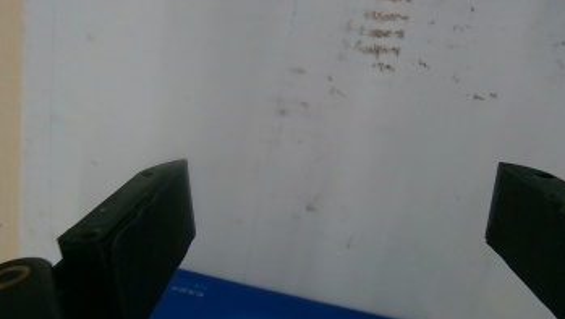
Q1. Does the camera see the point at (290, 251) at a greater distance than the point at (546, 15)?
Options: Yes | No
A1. Yes

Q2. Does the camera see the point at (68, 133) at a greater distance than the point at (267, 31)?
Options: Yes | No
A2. Yes

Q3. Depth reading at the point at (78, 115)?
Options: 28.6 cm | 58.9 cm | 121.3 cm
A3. 28.6 cm

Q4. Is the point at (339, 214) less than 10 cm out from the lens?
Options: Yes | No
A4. No

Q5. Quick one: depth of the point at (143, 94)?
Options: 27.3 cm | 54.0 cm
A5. 27.3 cm

